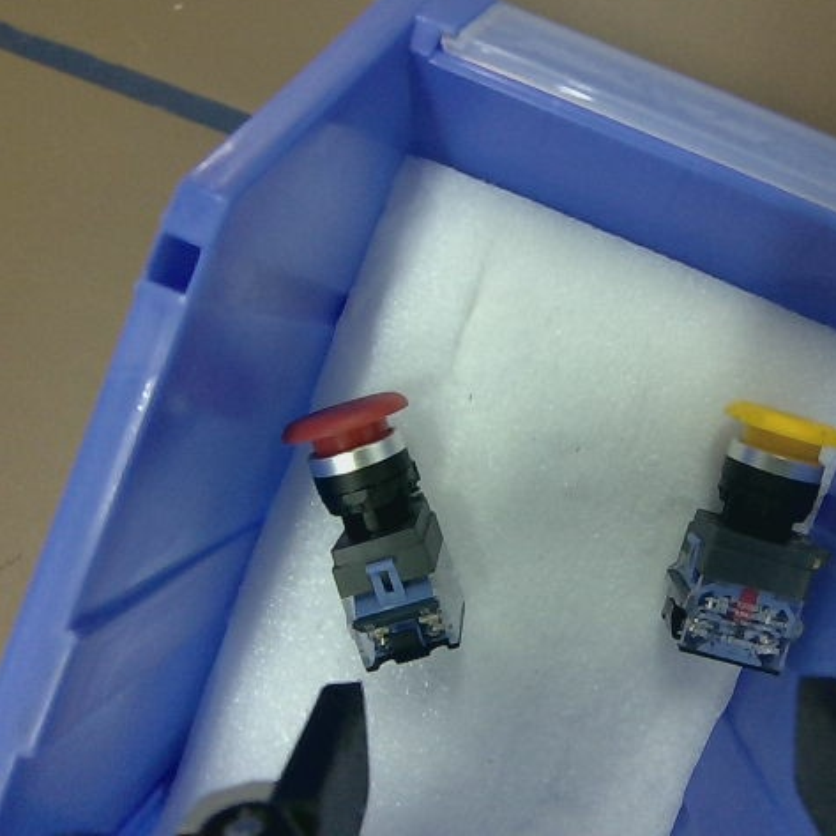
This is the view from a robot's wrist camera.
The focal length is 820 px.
### Which side of the image would the blue bin at (174, 448) move toward on its way to the red button at (375, 527), the left or the right?
Right

### With the yellow button at (759, 545) as the goal, is the required motion of the blue bin at (174, 448) to the left or to the right in the image?
Right

### Does a 1.5 inches forward stroke of the gripper leave the fingertips short of the yellow button at (759, 545)? Write 1 for yes and 0 for no.
1

